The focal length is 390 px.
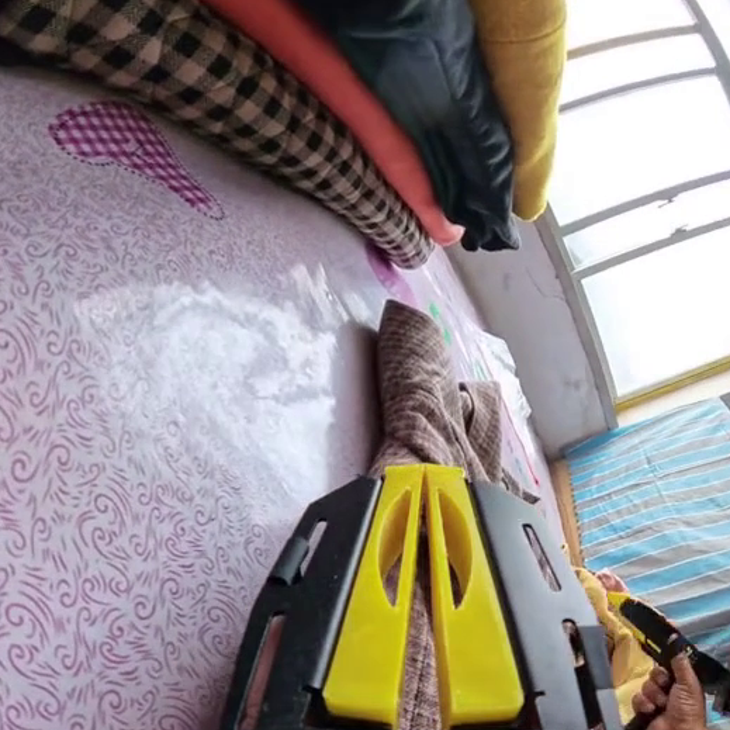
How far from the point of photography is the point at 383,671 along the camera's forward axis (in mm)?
54

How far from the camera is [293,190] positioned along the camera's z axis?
38.9cm

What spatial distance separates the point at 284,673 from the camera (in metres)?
0.054

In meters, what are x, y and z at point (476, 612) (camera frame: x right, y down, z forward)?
(0.022, 0.048, 0.065)

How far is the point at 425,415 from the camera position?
0.303 m

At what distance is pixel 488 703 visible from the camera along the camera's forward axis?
0.046 meters

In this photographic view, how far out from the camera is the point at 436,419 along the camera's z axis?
0.313 metres

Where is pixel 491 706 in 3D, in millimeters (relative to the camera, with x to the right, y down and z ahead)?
(20, 55, 46)

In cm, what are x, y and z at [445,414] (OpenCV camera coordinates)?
(6.8, 4.0, 32.9)

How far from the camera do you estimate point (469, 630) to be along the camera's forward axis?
61 millimetres

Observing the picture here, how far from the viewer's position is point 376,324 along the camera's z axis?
1.416 feet

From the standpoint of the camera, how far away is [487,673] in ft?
0.171
